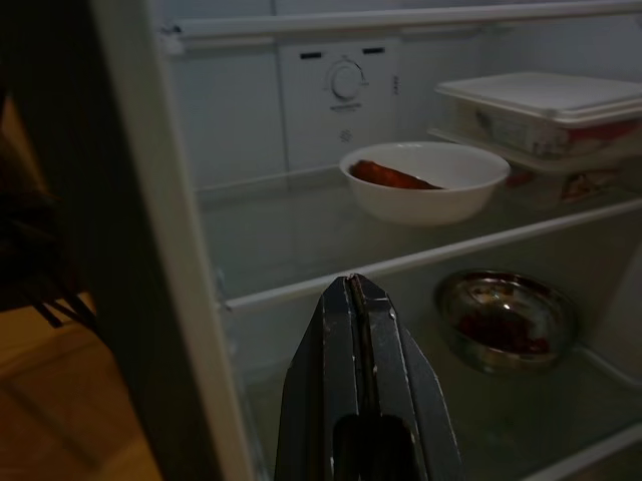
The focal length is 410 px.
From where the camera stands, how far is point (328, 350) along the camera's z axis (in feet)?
0.247

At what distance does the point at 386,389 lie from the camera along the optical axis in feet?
0.224

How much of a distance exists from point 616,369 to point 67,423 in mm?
1015

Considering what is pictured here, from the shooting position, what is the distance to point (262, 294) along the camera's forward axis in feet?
0.943

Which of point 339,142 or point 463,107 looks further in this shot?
point 339,142

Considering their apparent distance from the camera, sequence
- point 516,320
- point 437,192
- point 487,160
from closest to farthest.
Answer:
1. point 437,192
2. point 487,160
3. point 516,320

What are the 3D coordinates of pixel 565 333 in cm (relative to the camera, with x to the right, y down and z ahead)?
(25.3, 10.1, 43.5)

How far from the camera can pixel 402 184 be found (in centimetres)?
35.8

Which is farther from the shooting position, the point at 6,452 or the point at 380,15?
the point at 6,452

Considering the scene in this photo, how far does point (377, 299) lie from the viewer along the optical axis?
0.291ft

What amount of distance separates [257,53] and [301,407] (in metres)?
0.418

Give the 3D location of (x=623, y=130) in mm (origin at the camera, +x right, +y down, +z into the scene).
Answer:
(242, -88, 335)

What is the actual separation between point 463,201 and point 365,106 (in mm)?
218

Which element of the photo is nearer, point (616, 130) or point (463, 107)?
point (616, 130)

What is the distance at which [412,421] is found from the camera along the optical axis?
65 mm

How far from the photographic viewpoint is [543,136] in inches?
13.18

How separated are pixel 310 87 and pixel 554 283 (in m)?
0.371

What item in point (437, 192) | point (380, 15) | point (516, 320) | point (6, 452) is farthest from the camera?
point (6, 452)

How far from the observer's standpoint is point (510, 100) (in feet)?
1.157

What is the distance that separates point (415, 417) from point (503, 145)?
369mm

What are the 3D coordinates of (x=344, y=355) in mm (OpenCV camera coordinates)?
(3, 21, 74)

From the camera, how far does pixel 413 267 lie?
1.004 ft

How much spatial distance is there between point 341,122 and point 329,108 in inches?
0.89
